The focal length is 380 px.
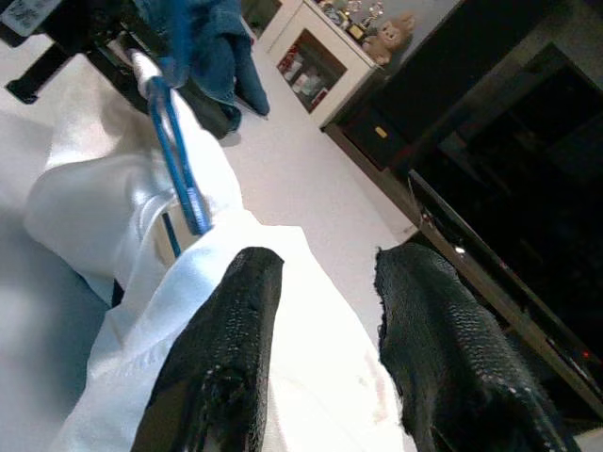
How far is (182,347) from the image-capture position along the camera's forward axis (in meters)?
0.065

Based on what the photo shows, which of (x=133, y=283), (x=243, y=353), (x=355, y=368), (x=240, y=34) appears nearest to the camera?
(x=243, y=353)

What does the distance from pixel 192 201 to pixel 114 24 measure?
0.111 meters

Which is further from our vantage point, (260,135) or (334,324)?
(260,135)

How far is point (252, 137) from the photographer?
648 millimetres

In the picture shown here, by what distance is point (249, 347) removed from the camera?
0.206 feet

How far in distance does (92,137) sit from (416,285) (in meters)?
0.209

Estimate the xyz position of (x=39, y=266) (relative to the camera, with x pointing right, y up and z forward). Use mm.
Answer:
(-164, -27, 236)

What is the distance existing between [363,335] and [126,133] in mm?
338

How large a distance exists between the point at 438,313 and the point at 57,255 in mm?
260

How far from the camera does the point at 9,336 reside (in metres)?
0.201

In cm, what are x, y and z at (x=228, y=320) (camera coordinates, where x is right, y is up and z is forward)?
(-1.3, -1.7, 6.7)

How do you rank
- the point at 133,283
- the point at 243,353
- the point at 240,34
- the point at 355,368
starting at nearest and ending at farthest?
1. the point at 243,353
2. the point at 133,283
3. the point at 355,368
4. the point at 240,34

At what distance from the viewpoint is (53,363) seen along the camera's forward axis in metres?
0.206

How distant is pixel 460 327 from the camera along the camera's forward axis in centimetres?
6.1

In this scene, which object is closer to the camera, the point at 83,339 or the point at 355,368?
the point at 83,339

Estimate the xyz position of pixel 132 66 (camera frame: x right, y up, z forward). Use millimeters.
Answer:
(-94, 87, 210)

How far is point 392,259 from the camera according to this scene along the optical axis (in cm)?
8.9

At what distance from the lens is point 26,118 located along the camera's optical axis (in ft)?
1.010

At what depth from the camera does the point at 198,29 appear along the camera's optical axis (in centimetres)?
57.6

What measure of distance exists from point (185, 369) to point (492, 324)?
0.051 meters

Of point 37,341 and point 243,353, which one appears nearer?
point 243,353

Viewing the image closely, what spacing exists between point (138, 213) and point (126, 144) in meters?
0.048
